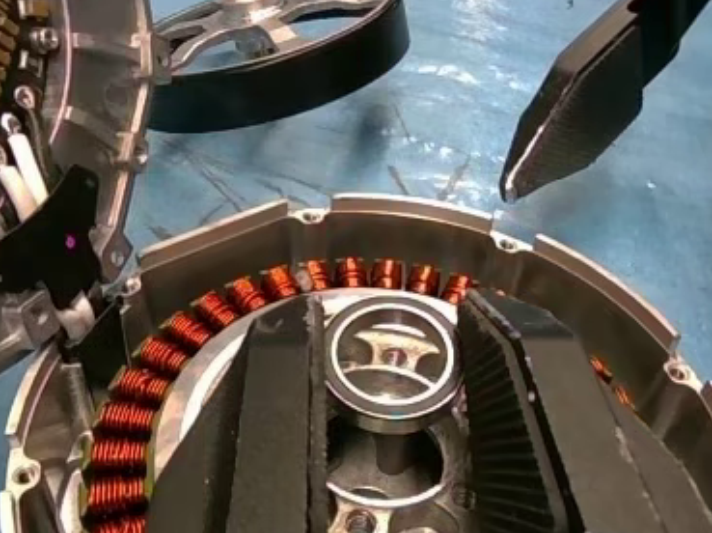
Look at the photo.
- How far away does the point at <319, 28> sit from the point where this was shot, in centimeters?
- Roughly 20.9 cm.
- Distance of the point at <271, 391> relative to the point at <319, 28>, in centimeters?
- Roughly 15.3 cm.
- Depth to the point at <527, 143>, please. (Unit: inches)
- Roughly 6.5 in.
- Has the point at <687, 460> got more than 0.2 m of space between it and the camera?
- No.
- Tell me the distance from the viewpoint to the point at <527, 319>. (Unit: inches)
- Roughly 3.6 in.
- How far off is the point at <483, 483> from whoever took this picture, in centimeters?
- Roughly 9.0 cm.
